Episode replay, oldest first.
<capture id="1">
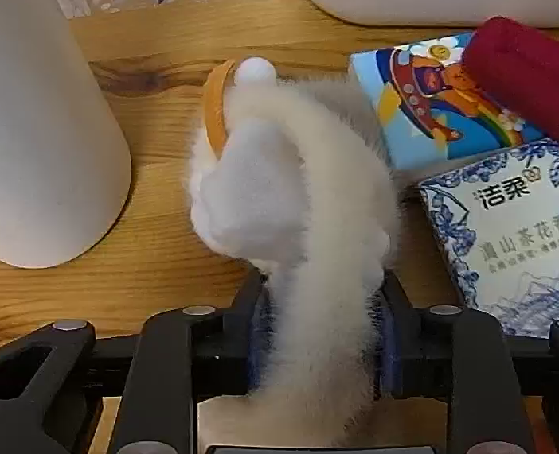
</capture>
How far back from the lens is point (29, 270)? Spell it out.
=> seventeen centimetres
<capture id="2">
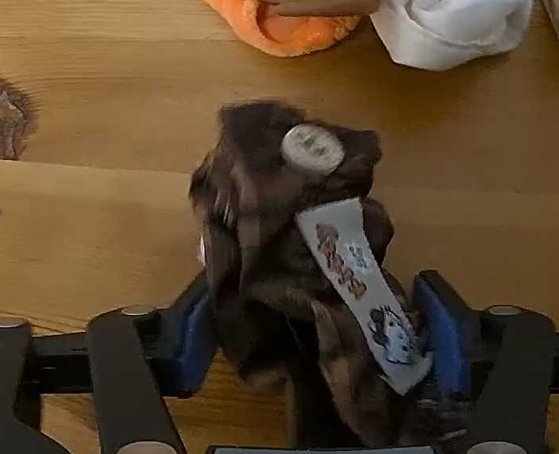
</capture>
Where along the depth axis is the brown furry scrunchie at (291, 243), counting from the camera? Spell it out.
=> twelve centimetres
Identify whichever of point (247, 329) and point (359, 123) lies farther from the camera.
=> point (359, 123)
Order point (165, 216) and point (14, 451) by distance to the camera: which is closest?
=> point (14, 451)
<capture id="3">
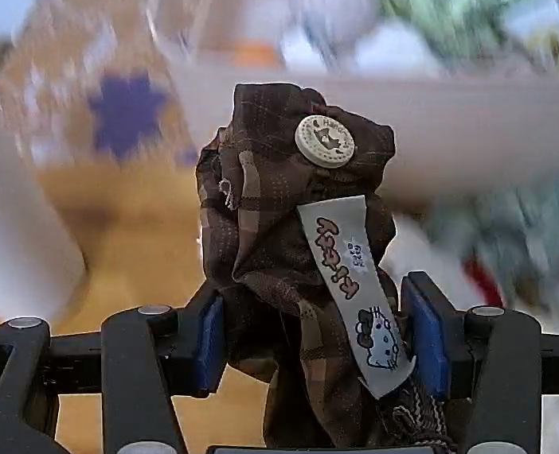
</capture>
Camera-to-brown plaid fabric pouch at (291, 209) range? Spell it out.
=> thirteen centimetres
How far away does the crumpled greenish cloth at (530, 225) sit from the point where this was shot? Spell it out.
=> twenty-nine centimetres
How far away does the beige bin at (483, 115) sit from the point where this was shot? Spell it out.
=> twenty-five centimetres
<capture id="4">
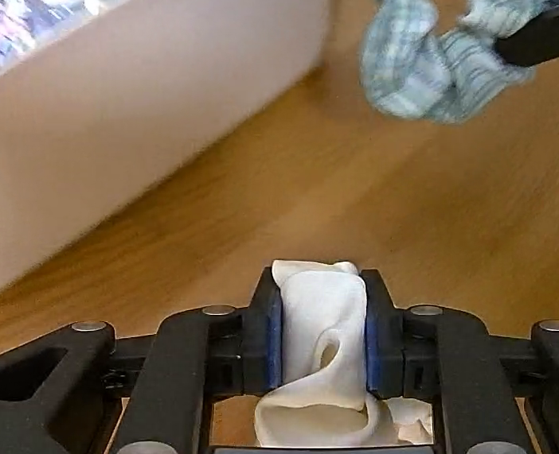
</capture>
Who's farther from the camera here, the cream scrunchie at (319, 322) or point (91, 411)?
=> the cream scrunchie at (319, 322)
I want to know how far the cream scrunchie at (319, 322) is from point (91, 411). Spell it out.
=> six centimetres
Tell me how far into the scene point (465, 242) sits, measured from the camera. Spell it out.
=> twenty-five centimetres
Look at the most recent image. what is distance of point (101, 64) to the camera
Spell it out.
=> sixteen centimetres
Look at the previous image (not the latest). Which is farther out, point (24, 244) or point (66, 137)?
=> point (66, 137)
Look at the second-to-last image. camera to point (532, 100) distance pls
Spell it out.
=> twenty-four centimetres
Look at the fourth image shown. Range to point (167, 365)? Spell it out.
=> nine centimetres
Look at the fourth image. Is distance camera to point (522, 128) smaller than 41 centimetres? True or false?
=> true
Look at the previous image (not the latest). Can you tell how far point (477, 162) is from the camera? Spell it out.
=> twenty-eight centimetres
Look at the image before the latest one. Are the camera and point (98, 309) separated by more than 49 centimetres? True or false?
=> false
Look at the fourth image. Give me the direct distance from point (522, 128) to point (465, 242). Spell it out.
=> seven centimetres
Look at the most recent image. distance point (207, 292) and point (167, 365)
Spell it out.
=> fifteen centimetres
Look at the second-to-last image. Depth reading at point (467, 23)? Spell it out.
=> thirty-two centimetres
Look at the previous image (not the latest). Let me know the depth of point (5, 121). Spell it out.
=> forty centimetres
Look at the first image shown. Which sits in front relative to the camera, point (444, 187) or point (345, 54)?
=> point (444, 187)
